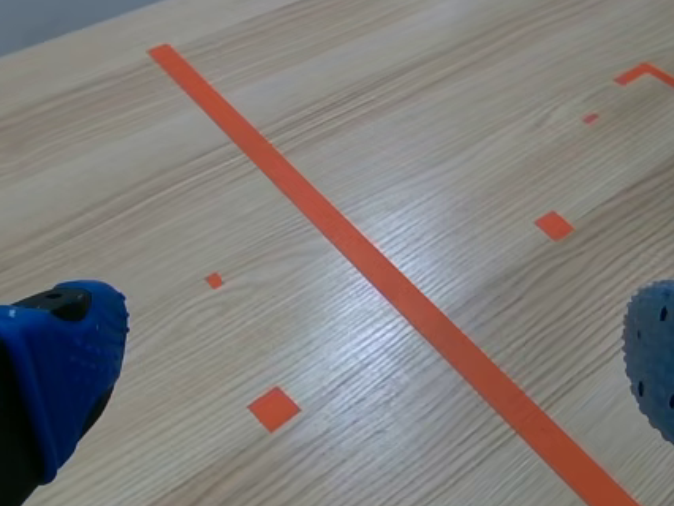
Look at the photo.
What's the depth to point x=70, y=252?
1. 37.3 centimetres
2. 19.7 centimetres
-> 1
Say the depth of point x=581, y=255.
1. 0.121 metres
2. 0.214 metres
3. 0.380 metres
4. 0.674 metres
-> 3
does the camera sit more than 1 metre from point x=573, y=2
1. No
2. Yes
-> 1
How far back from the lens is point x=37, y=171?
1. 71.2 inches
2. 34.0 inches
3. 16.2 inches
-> 3
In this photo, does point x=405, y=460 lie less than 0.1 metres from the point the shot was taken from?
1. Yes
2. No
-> 2
